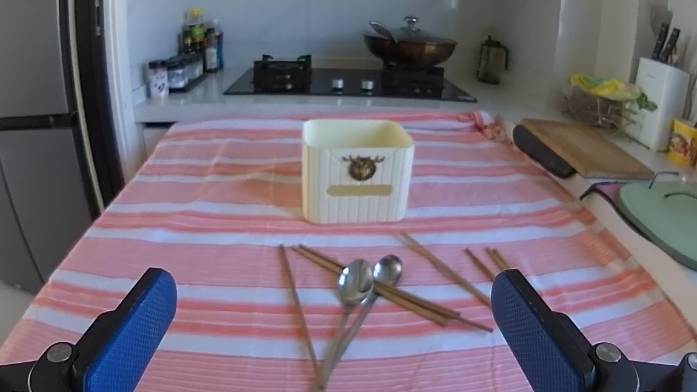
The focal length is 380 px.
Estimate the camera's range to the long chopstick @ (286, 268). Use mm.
I'd say 460 mm.
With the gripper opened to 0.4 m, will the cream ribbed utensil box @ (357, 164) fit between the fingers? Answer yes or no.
yes
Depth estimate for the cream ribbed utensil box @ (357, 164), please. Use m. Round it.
Roughly 0.52 m.
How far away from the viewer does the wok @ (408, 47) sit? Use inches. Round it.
42 in from the camera.
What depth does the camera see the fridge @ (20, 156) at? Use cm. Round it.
About 92 cm.
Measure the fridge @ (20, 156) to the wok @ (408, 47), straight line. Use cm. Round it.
Somewhere around 130 cm.
